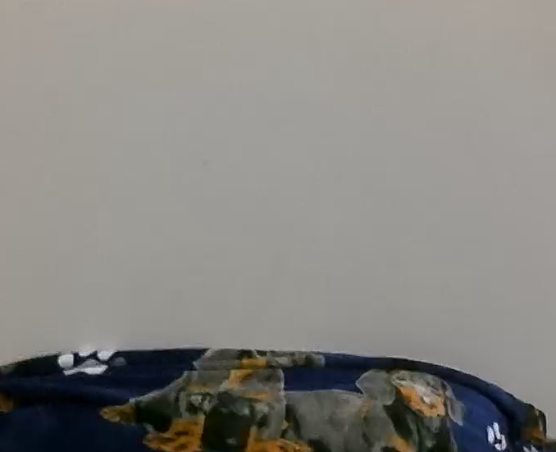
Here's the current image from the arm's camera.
How much distance separates the camera from pixel (x=149, y=440)?
49.0 centimeters

What depth would a depth sensor at the camera report for pixel (x=248, y=445)?
50.4 centimeters

How far away does pixel (x=202, y=149) sit from the point where this was shot?
64.0 centimeters

what's the real distance pixel (x=508, y=81) to pixel (x=202, y=149)
47.5 centimeters

distance from camera to pixel (x=391, y=349)?
69.8 centimeters

